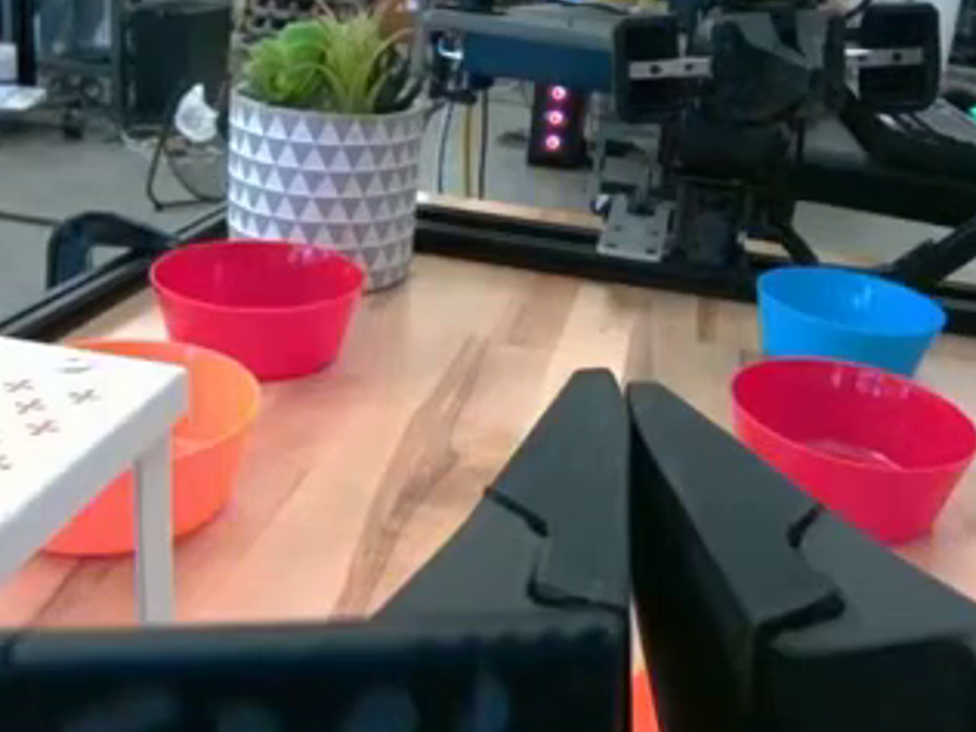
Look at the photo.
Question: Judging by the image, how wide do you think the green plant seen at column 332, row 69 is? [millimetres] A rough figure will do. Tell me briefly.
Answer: Maybe 74 mm.

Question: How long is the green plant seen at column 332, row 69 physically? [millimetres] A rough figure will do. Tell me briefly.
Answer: Best guess, 122 mm.

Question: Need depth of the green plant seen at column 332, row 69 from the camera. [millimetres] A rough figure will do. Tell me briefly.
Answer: Looks like 767 mm.

